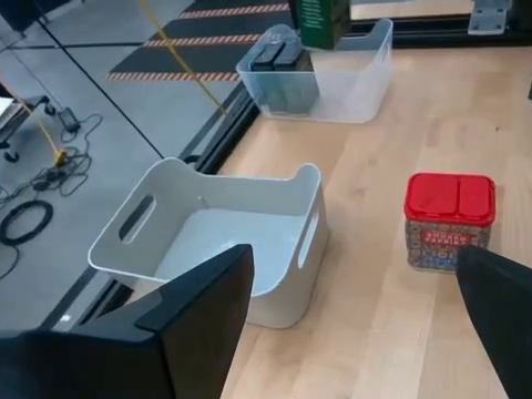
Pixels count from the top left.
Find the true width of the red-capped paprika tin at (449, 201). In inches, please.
2.4 inches

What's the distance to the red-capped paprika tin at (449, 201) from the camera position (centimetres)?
It's about 27.2 centimetres away.

